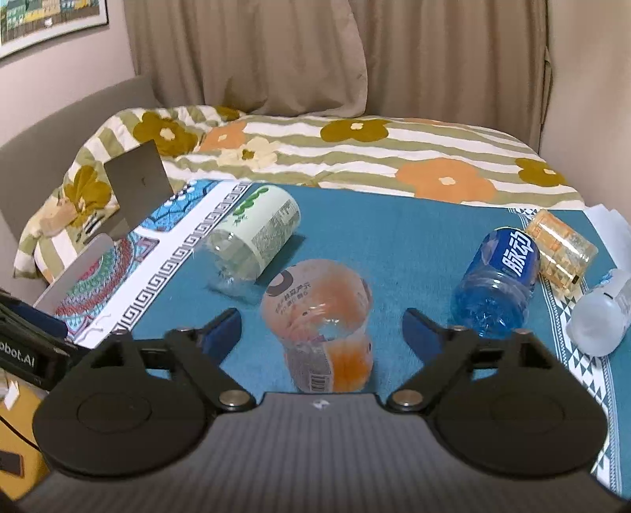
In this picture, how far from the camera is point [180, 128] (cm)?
123.0 cm
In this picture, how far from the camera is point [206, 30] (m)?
1.167 m
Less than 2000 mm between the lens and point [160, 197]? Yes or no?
yes
